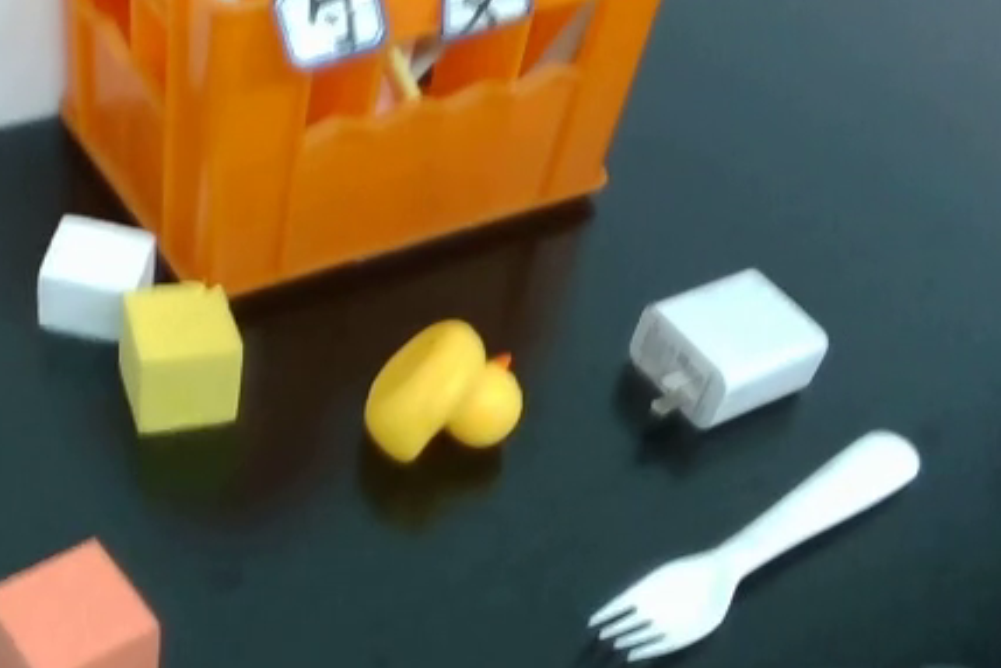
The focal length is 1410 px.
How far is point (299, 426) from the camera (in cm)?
50.1
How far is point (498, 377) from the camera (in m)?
0.49
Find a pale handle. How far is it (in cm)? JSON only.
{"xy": [878, 463], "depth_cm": 51.7}
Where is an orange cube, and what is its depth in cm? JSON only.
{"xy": [68, 631], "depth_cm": 38.8}
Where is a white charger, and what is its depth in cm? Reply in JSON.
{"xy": [726, 346], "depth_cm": 51.4}
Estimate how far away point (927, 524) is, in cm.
50.4
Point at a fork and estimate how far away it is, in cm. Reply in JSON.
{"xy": [675, 608], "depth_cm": 46.2}
